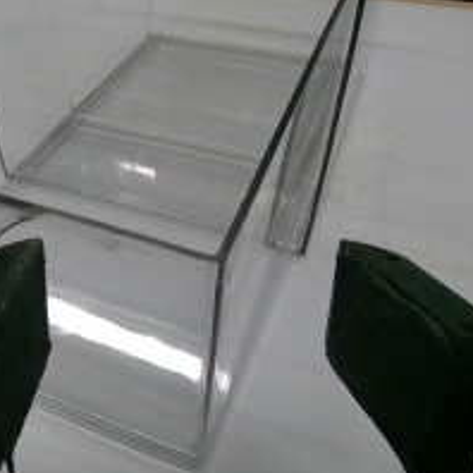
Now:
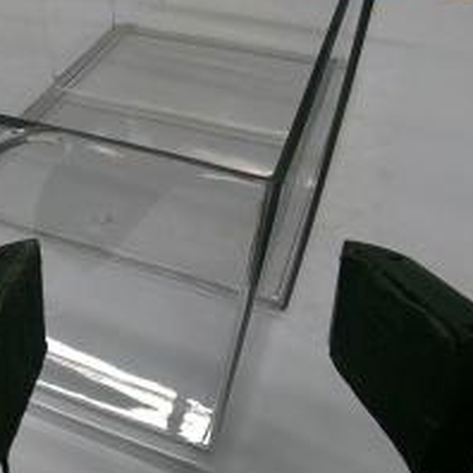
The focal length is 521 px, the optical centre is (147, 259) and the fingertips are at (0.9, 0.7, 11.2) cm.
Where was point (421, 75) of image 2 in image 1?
[421, 74]
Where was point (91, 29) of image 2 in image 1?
[128, 41]
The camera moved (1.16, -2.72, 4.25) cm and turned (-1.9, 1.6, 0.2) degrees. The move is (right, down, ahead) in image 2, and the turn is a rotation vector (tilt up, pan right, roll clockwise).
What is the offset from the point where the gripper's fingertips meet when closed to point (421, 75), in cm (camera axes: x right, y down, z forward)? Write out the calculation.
In image 1: (421, 74)
Lens distortion: small
With the camera's turn undone = (421, 74) rotated by (1.9, -1.6, -0.2) degrees = (405, 56)
Parallax in y = 56 - 75 = -19 px
Pixels from centre = 56 - 259 = -203 px
Depth = (focal length × move down - pixels from centre × move ahead) / parallax = (521 × (-2.72) - (-203) × 4.25) / (-19) = (-1417.12 - (-862.75)) / (-19) = -554.37 / (-19) = 29.2 cm
Right of the camera ≈ 15.5 cm
Down from the camera ≈ -10.5 cm
From the fingertips = (right, down, depth) - fingertips = (15.5, -10.5, 29.2) - (0.9, 0.7, 11.2) = (14.6, -11.2, 18.0) cm
Between the fingers? no
